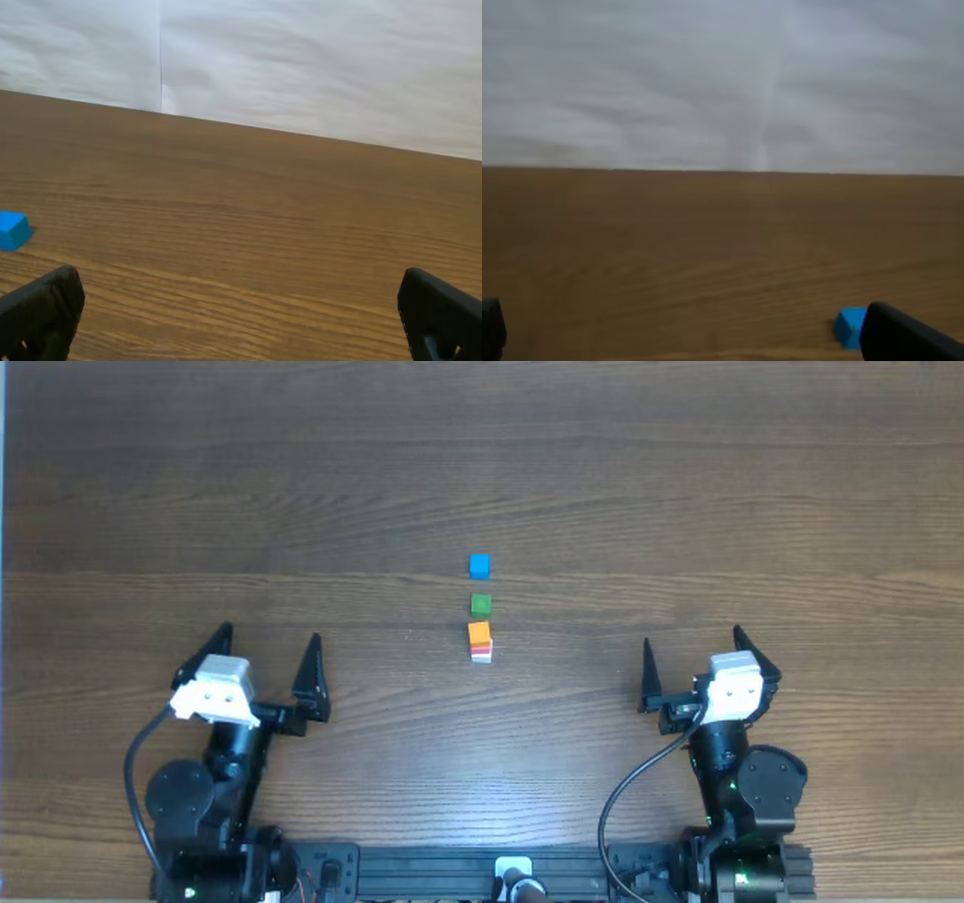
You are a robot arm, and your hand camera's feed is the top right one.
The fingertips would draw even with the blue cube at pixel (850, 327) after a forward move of 19.2 cm.
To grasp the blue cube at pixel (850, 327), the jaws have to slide right.
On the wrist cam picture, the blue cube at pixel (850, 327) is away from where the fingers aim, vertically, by 19.9 cm down.
